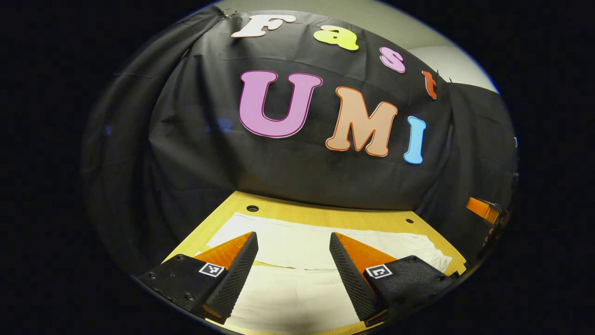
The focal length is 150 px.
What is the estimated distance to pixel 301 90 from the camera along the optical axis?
1.647 feet

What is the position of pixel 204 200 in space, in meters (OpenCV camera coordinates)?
(-0.458, 0.169, 0.615)

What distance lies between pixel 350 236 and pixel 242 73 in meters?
0.84

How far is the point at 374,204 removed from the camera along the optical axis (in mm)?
664

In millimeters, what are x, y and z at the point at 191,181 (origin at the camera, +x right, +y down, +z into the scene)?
(-496, 60, 566)

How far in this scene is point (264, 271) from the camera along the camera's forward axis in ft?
0.87

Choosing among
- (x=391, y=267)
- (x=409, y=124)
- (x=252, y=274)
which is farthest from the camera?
(x=409, y=124)

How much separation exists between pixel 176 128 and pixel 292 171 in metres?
0.58

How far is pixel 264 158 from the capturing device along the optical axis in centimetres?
58.6

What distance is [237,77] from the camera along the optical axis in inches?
18.58

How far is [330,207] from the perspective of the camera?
67.1cm

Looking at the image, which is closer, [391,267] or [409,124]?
[391,267]

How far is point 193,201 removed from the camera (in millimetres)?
589

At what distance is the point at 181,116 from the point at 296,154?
0.56m

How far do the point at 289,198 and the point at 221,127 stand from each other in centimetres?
45.6

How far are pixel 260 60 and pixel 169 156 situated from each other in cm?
62.4

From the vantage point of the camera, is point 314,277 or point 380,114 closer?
point 314,277

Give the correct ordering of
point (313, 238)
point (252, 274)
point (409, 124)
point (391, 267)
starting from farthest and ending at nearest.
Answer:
1. point (409, 124)
2. point (313, 238)
3. point (252, 274)
4. point (391, 267)

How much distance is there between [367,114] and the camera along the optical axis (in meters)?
0.54

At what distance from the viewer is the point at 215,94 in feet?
1.59

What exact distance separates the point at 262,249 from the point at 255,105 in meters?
0.56

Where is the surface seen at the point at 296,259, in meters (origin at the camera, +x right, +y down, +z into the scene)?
(-0.002, 0.265, 0.327)
